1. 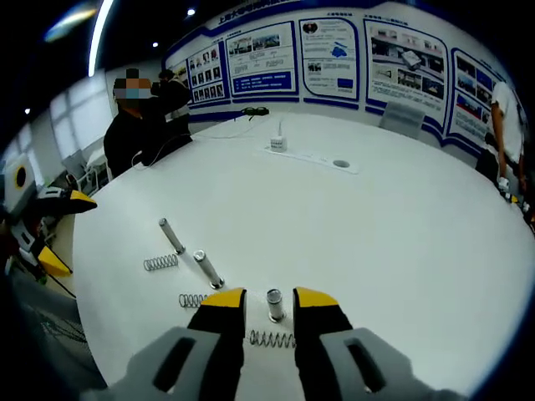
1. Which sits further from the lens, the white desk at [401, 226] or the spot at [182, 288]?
the white desk at [401, 226]
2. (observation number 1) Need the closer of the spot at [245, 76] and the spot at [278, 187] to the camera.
the spot at [278, 187]
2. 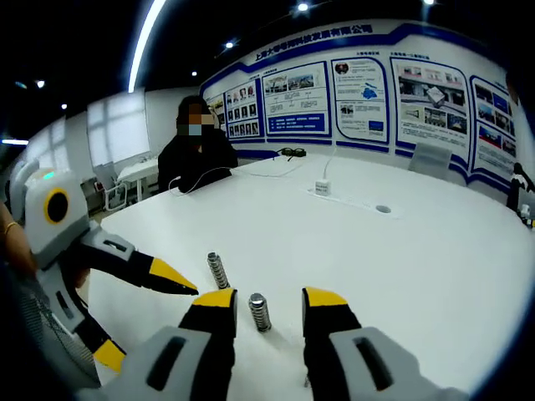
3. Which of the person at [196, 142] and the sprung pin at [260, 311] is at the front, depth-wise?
the sprung pin
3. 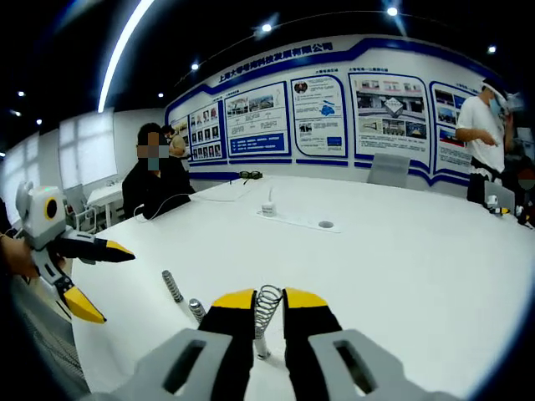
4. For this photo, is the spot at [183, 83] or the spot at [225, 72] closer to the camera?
the spot at [225, 72]
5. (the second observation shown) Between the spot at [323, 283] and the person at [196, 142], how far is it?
65.3 centimetres
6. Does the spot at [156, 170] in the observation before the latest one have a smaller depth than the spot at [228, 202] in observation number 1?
no
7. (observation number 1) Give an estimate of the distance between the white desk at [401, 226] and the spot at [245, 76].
276.5 centimetres
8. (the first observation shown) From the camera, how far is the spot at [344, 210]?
26.5 centimetres
